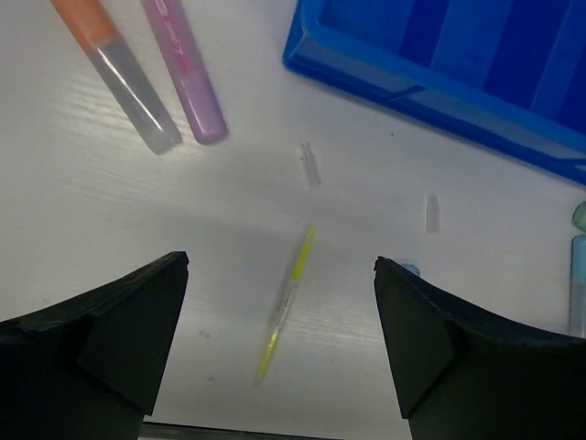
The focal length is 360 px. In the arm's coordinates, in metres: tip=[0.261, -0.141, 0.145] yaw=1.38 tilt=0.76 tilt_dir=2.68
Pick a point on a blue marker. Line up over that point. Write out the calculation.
Blue marker: pixel (579, 243)
Going straight down, the gripper lands at: (242, 218)
Offset right in the image ≈ 0.322 m
Offset up in the image ≈ -0.031 m
Image right, in the arm's axes = (cos(yaw), sin(yaw)) = (cos(1.38), sin(1.38)) = (0.190, 0.982)
Image up, in the arm's axes = (-sin(yaw), cos(yaw)) = (-0.982, 0.190)
Move = offset right × image right + offset up × image up = 0.322 × (0.190, 0.982) + (-0.031) × (-0.982, 0.190) = (0.092, 0.310) m
New position = tip + move = (0.261, -0.141) + (0.092, 0.310) = (0.353, 0.169) m
Length of the move = √(0.092² + 0.310²) = 0.323 m
Lined up to begin with (within 0.02 m)? 0.323 ≥ 0.02, so no
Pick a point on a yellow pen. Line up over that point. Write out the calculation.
Yellow pen: pixel (277, 321)
Going straight down, the gripper lands at: (242, 218)
Offset right in the image ≈ 0.028 m
Offset up in the image ≈ -0.087 m
Image right, in the arm's axes = (cos(yaw), sin(yaw)) = (cos(1.38), sin(1.38)) = (0.190, 0.982)
Image up, in the arm's axes = (-sin(yaw), cos(yaw)) = (-0.982, 0.190)
Move = offset right × image right + offset up × image up = 0.028 × (0.190, 0.982) + (-0.087) × (-0.982, 0.190) = (0.091, 0.011) m
New position = tip + move = (0.261, -0.141) + (0.091, 0.011) = (0.352, -0.130) m
Length of the move = √(0.091² + 0.011²) = 0.092 m
Lined up to begin with (within 0.02 m)? 0.092 ≥ 0.02, so no
